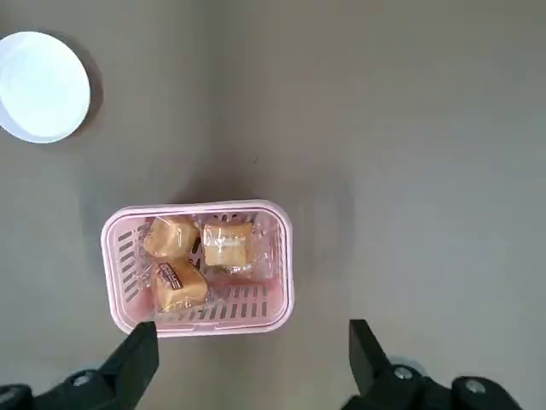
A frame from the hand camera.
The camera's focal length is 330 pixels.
Robot self-check: advance 220 millimeters in gripper direction; still short of the small pink basket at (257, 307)? Return a boolean.
true
